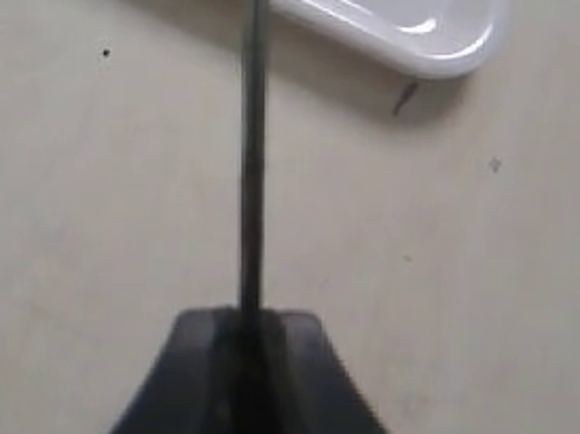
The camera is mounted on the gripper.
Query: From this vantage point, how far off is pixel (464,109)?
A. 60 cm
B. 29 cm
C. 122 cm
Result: B
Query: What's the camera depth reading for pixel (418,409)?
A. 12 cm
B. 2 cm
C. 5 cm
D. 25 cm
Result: D
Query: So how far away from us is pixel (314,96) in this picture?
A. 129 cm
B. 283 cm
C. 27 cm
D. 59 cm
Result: C
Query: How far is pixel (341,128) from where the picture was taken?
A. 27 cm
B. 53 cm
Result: A
